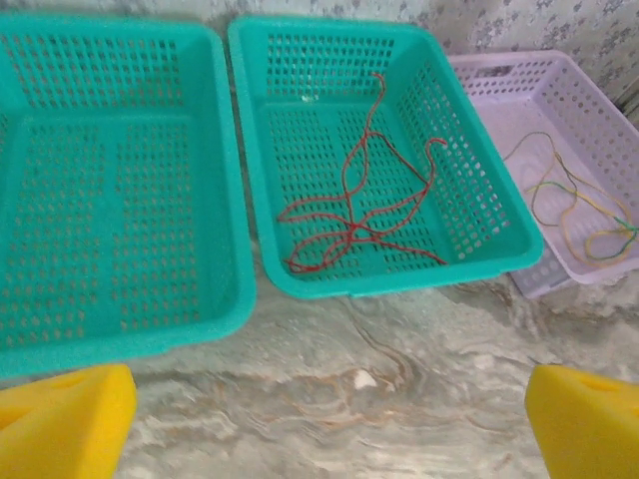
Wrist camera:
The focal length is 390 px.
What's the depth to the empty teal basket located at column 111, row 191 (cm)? Estimated at 41.9 cm.
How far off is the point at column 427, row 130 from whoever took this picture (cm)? I'd say 49.4 cm.
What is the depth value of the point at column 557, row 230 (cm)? About 51.6 cm from the camera.
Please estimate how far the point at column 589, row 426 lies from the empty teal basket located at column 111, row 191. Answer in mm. Estimated: 453 mm.
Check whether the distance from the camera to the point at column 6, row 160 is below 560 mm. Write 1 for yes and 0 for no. 1
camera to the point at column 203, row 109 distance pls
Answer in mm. It's 445 mm away.
